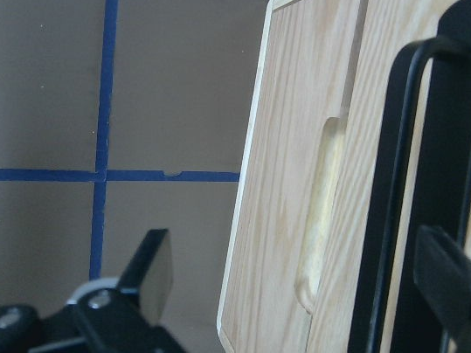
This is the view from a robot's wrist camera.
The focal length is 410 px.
The gripper's remaining advance to be level with the long black metal bar handle at pixel (451, 49) is 2.3 centimetres.
In the left-right direction, the long black metal bar handle at pixel (451, 49) is displaced from the claw by 6.4 centimetres to the right.
In the wrist camera image, the vertical offset of the long black metal bar handle at pixel (451, 49) from the gripper's pointing line is 7.3 centimetres up.
